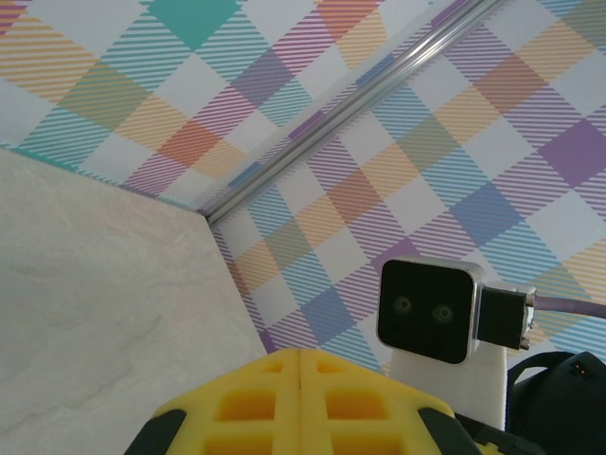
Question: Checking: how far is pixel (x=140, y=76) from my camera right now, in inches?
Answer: About 20 in

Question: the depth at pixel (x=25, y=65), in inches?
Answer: About 17 in

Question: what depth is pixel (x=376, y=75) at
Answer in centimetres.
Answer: About 77 cm

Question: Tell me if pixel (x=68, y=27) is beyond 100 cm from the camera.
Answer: No

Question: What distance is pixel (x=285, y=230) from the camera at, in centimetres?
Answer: About 83 cm

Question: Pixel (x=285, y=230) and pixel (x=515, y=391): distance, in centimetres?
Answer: About 64 cm

